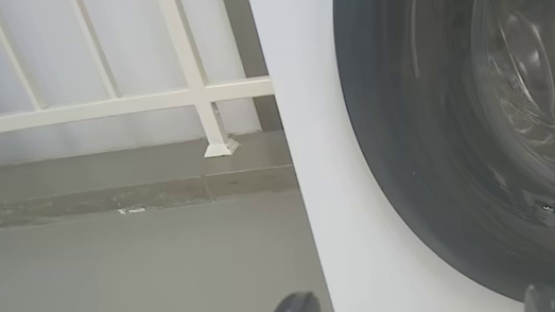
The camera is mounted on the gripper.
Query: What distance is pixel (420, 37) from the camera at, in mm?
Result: 358 millimetres
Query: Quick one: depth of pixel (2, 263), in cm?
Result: 119.2 centimetres
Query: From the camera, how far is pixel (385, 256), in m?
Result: 0.455 metres
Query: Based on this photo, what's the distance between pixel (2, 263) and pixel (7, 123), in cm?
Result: 28.0 centimetres
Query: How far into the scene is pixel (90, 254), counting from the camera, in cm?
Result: 114.9 centimetres
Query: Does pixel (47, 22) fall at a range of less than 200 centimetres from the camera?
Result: yes
